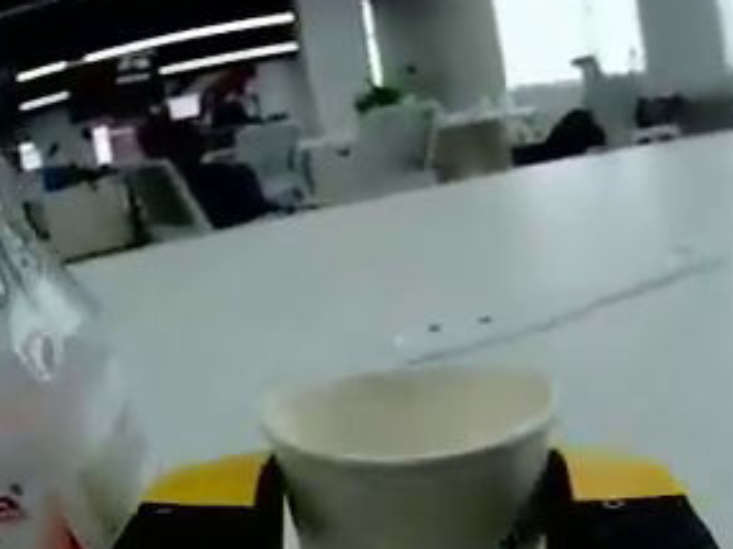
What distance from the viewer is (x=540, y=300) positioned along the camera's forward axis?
375 mm

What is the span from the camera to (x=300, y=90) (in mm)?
5461

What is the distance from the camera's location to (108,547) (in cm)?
8.5

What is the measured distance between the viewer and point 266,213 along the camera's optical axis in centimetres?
201.2

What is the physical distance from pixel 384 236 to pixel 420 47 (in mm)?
5344

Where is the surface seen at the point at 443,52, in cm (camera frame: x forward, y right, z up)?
(502.3, 75.2, 219.7)

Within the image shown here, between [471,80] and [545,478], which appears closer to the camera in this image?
[545,478]

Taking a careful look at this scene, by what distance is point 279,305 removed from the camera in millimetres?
464

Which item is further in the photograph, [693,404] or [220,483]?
[693,404]

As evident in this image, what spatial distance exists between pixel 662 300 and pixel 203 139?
175.9 cm

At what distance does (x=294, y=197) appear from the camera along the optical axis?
261.3 centimetres

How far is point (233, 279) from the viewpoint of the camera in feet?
1.850

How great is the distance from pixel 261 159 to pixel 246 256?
217.6cm

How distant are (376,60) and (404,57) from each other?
1.073 feet

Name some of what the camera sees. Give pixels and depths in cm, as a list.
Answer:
- paper cup (412, 534): 8.6 cm
- white table (547, 287): 39.6 cm

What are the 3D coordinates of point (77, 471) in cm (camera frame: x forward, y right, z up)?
(8.3, -5.2, -3.6)

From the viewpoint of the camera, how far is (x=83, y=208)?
3.809m
